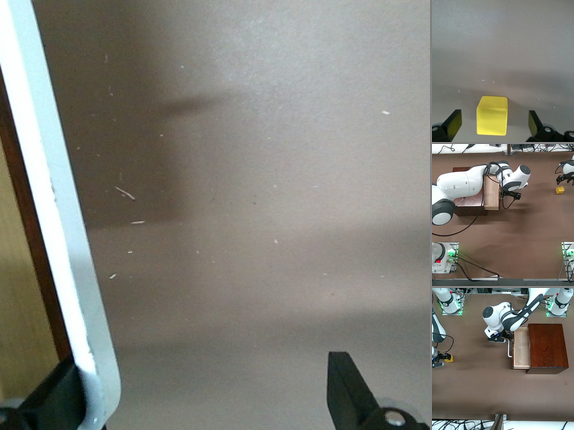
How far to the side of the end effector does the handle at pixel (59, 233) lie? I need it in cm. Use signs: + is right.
-4.6

